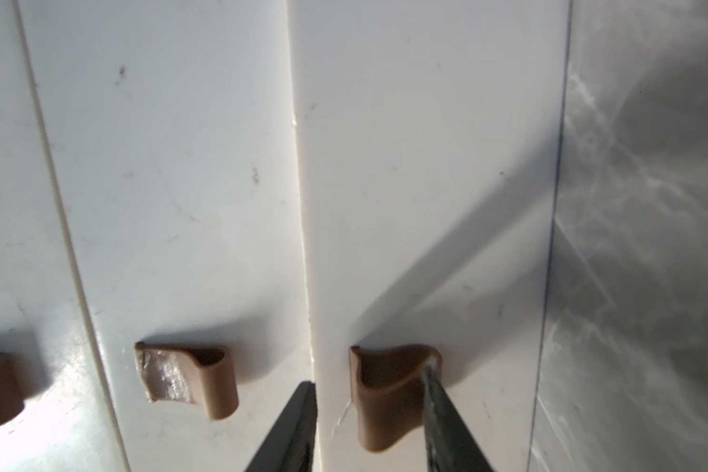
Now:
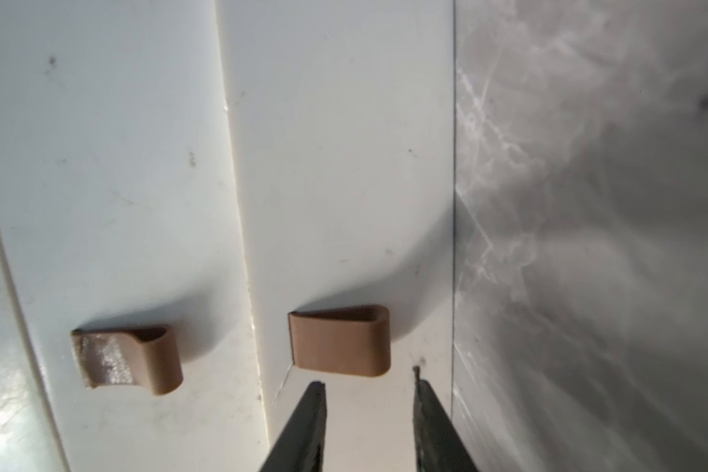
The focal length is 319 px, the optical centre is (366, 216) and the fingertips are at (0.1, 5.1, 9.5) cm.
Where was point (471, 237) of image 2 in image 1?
[578, 285]
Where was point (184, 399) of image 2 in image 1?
[238, 420]
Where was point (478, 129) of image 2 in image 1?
[602, 154]
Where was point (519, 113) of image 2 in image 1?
[688, 145]
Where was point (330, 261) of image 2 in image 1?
[399, 294]
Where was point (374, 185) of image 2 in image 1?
[454, 213]
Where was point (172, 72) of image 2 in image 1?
[233, 82]
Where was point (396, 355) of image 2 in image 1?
[460, 399]
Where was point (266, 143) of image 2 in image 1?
[331, 162]
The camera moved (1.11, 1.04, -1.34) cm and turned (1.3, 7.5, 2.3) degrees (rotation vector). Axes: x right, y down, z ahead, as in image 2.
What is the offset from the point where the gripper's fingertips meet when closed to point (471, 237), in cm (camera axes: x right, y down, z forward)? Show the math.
In image 1: (578, 285)
Lens distortion: small
With the camera's turn undone = (578, 285) rotated by (-1.3, -7.5, -2.3) degrees = (526, 280)
Shift in x = 526 - 471 = 55 px
Pixels from centre = 526 - 366 = 160 px
Depth = (focal length * move right - pixels from centre * move ahead) / shift = (319 * 1.11 - 160 * (-1.34)) / 55 = (354.09 - (-214.4)) / 55 = 568.49 / 55 = 10.3 cm
Right of the camera = (x - centre x) * depth / focal length = (471 - 366) * 10.3 / 319 = 3.4 cm
Down from the camera = (y - centre y) * depth / focal length = (237 - 216) * 10.3 / 319 = 0.7 cm
From the fingertips = (right, down, depth) - fingertips = (3.4, 0.7, 10.3) - (0.1, 5.1, 9.5) = (3.3, -4.4, 0.8) cm
If I closed now, would that point be between the fingertips? no
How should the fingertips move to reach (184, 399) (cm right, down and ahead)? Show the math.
In image 1: (238, 420)
Lens distortion: small
With the camera's turn undone = (238, 420) rotated by (-1.3, -7.5, -2.3) degrees = (193, 450)
Shift in y = 450 - 399 = 51 px
Pixels from centre = 450 - 216 = 234 px
Depth = (focal length * move down - pixels from centre * move ahead) / shift = (319 * 1.04 - 234 * (-1.34)) / 51 = (331.76 - (-313.56)) / 51 = 645.32 / 51 = 12.7 cm
Right of the camera ≈ -7.3 cm
Down from the camera ≈ 6.8 cm
From the fingertips = (right, down, depth) - fingertips = (-7.3, 6.8, 12.7) - (0.1, 5.1, 9.5) = (-7.4, 1.7, 3.2) cm
If I closed now, would that point be between the fingertips? no
